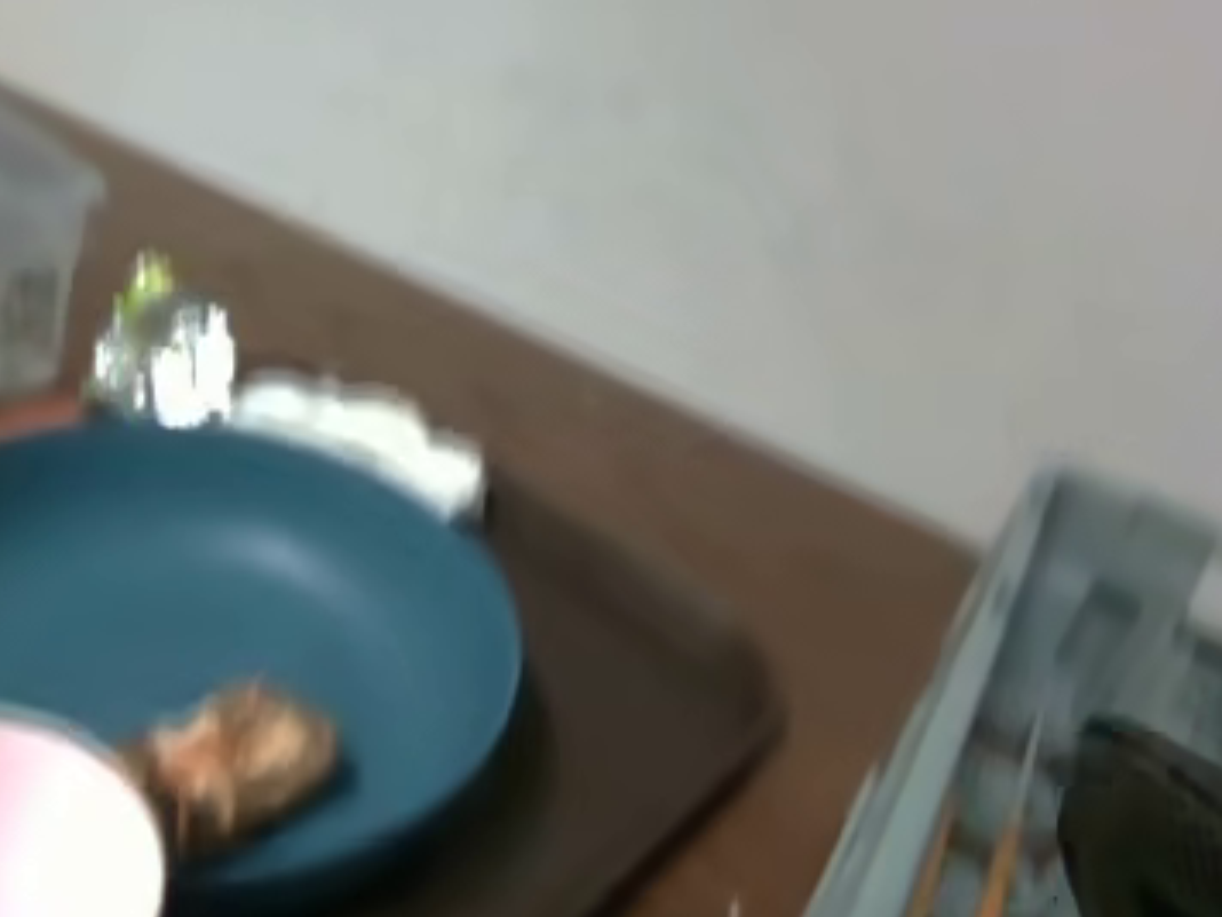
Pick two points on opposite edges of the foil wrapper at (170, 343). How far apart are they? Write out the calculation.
True size ≈ 5.7 cm
Endpoints: (105, 327), (235, 360)
Size in pixels = sqrt((235 - 105)^2 + (360 - 327)^2) = 134 px
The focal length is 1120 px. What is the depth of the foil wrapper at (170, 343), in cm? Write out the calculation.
Distance from the camera = focal length * true size / size in pixels = 1120 * 5.7 / 134 = 47.6 cm
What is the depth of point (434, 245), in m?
0.74
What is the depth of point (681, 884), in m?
0.34
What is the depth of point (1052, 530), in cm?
45.5
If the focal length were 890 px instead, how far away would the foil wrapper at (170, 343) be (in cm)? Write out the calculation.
Distance from the camera = focal length * true size / size in pixels = 890 * 5.7 / 134 = 37.9 cm
